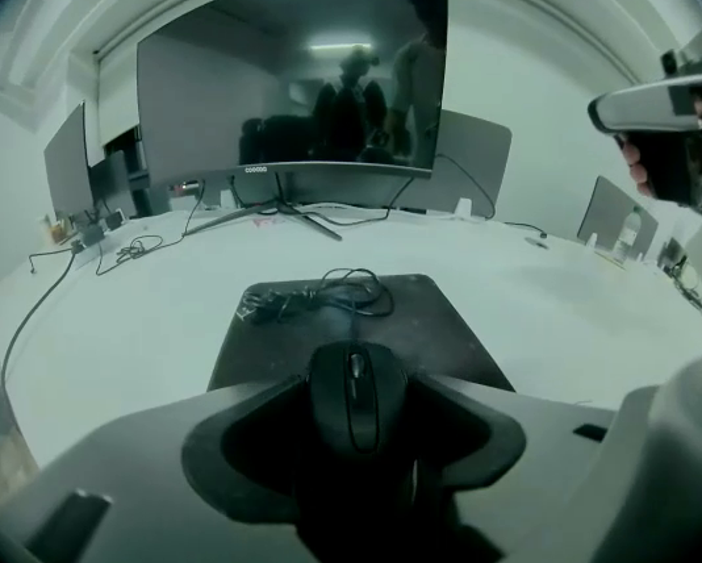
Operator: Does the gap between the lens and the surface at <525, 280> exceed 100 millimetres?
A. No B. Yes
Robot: B.
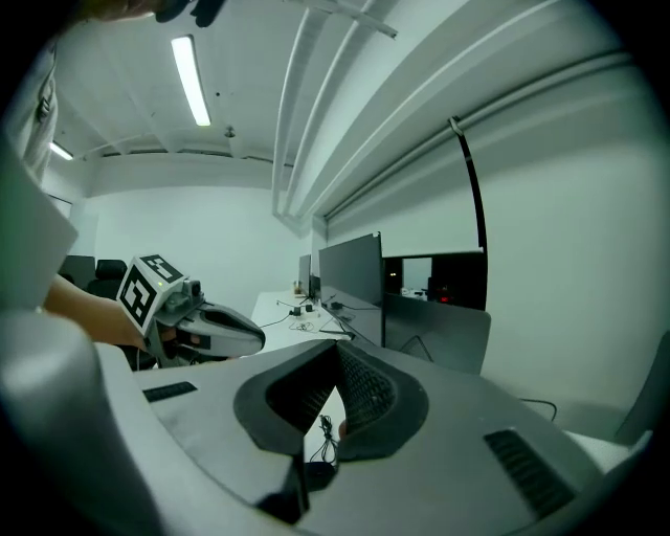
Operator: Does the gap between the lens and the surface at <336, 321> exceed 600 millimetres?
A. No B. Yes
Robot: B.
